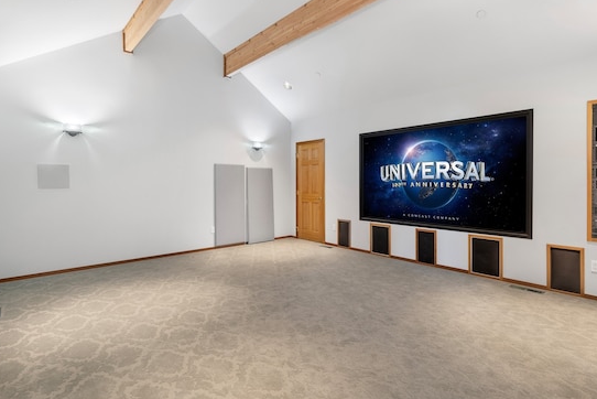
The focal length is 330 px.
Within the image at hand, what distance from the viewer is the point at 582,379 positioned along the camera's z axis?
6.86 feet

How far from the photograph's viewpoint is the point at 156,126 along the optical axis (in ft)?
19.5

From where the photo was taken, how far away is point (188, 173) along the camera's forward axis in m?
6.34

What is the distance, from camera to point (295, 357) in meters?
2.50

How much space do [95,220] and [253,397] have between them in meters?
4.48

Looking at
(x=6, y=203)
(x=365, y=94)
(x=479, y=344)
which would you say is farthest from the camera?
(x=365, y=94)

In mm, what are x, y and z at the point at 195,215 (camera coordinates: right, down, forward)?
(-1964, 310, 6422)

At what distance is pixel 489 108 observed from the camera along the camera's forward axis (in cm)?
442

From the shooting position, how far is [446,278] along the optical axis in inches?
176

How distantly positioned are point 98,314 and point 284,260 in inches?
112

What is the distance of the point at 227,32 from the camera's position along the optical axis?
6.01 metres

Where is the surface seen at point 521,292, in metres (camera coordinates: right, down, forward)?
(2.73, 1.14, 3.82)

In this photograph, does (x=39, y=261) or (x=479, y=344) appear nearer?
(x=479, y=344)

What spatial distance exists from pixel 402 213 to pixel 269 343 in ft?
12.0

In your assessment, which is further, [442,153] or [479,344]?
[442,153]

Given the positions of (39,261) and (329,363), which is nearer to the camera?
(329,363)

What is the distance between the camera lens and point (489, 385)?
2078 millimetres

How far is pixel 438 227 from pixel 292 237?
12.4 ft

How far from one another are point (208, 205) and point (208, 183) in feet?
1.43

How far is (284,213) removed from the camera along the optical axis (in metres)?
7.84

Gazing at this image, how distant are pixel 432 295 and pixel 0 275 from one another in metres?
5.65

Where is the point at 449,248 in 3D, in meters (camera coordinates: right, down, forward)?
(2.34, 0.76, 4.90)

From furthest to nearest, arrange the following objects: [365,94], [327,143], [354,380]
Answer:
[327,143]
[365,94]
[354,380]
